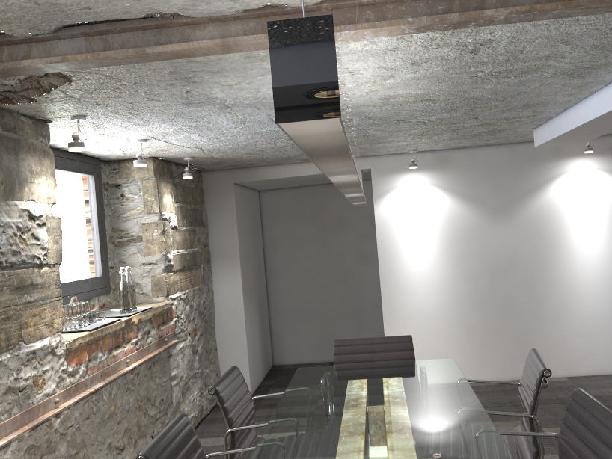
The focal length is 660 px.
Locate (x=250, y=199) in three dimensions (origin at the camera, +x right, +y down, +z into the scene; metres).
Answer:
(-0.59, -0.31, 7.03)

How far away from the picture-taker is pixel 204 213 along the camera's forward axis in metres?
6.15

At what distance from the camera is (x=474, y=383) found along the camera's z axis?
599 cm

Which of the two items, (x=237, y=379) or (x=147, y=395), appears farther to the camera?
(x=147, y=395)

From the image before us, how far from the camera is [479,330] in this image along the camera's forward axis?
6.03 metres

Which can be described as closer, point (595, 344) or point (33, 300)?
point (33, 300)

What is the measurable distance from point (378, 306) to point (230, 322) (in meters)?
1.96

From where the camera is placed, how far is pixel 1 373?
2.71 meters

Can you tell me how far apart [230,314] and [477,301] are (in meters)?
2.29

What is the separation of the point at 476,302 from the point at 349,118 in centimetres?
520

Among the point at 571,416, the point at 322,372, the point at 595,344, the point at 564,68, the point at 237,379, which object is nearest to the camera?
the point at 571,416

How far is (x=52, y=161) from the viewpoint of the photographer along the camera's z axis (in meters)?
3.31

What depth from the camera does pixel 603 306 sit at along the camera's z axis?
592 cm

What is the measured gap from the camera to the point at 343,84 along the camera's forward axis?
89 centimetres

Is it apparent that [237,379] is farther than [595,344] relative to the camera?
No

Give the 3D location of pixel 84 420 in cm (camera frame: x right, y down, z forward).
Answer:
(-113, 97, 340)

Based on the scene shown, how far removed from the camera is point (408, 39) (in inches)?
91.3

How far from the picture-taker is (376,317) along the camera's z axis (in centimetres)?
748

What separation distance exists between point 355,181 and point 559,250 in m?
4.75

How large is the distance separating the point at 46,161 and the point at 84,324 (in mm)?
1063

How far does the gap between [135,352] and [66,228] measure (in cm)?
91

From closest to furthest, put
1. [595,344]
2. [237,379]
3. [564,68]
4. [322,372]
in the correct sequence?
[564,68], [237,379], [322,372], [595,344]

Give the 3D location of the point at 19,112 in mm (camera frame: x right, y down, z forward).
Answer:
(-1297, -530, 3023)
